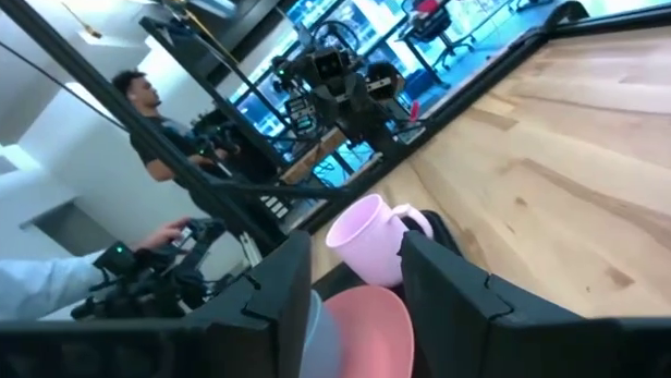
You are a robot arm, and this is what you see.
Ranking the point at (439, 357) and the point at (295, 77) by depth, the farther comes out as the point at (295, 77).
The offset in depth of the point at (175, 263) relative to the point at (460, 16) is -355 centimeters.
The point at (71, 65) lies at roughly 66 centimeters from the camera.
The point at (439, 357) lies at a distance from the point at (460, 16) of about 504 centimeters.
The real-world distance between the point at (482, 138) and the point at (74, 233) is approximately 468 centimeters.
